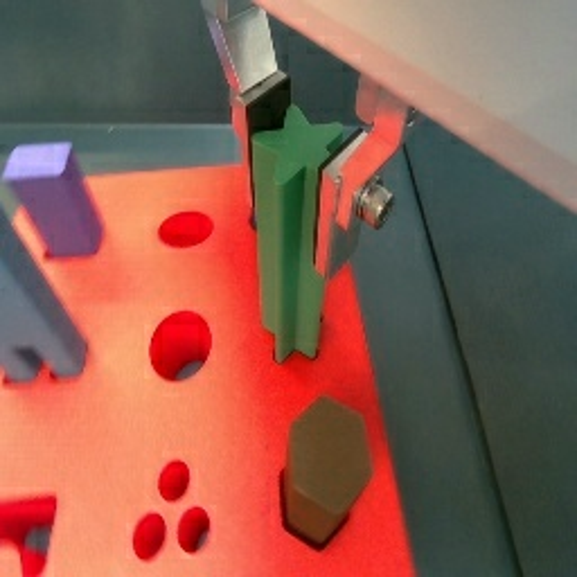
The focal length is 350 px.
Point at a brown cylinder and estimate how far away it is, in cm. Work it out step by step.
Location: (321, 472)
Opposite edges: (287, 454), (361, 491)
Size in pixels = sqrt((361 - 287)**2 + (491 - 454)**2) = 83 px
Physical size ~ 2.8 cm
Depth = focal length * physical size / size in pixels = 350 * 2.8 / 83 = 11.8 cm
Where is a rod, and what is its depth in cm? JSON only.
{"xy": [289, 251], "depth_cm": 15.1}
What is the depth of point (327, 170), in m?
0.12
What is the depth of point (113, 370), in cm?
19.6
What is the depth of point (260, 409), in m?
0.19
